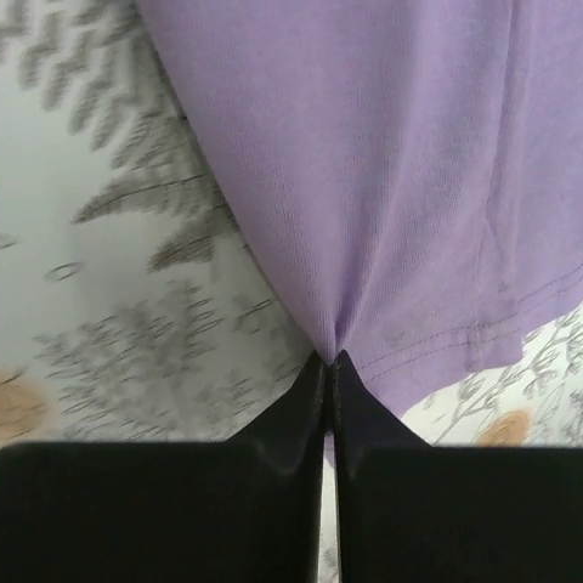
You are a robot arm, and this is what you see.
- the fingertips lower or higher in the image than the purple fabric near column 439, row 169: lower
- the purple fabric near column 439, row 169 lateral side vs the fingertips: right
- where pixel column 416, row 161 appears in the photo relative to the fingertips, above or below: above
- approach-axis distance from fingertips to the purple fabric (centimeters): 4
